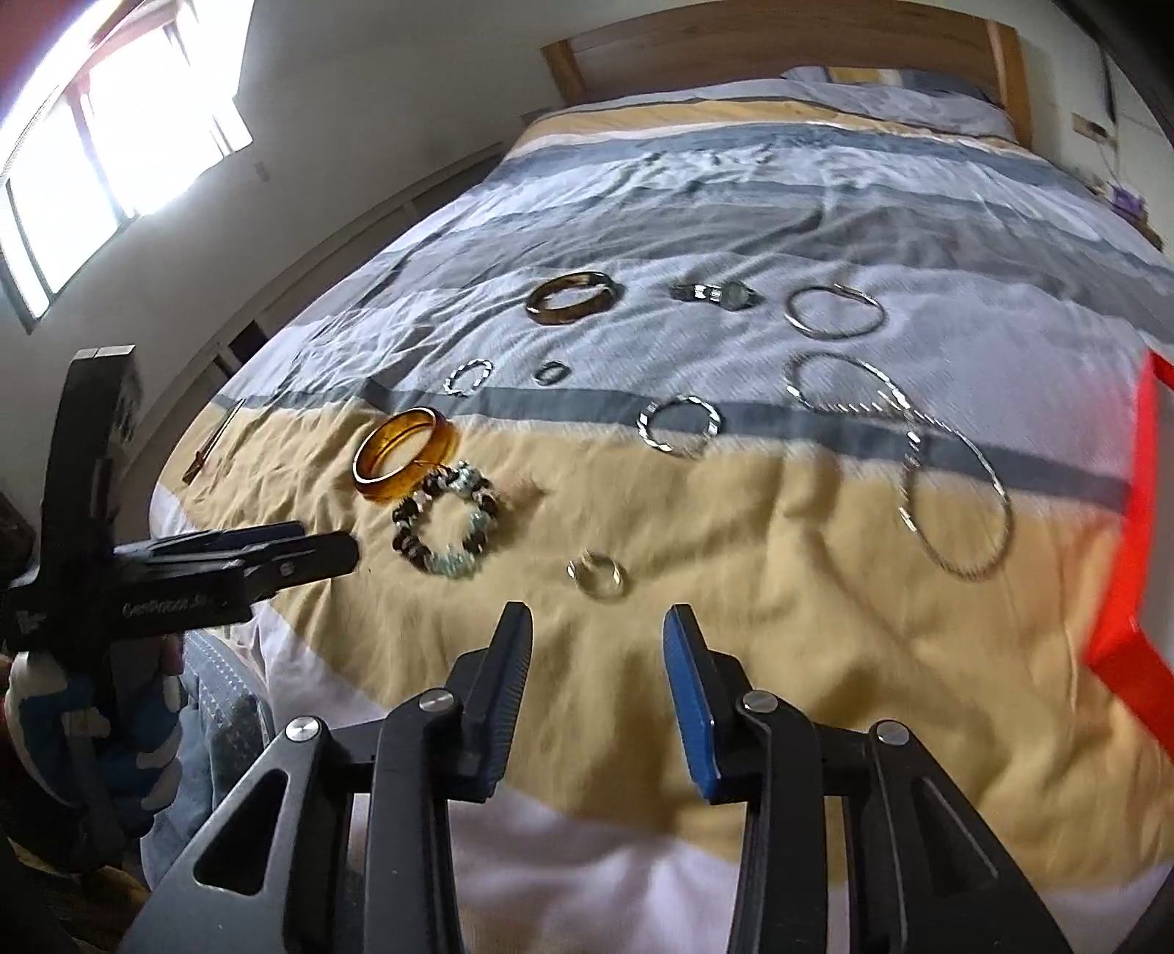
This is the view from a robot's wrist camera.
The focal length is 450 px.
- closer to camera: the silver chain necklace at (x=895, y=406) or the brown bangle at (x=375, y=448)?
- the silver chain necklace
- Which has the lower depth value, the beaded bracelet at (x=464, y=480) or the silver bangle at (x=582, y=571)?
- the silver bangle
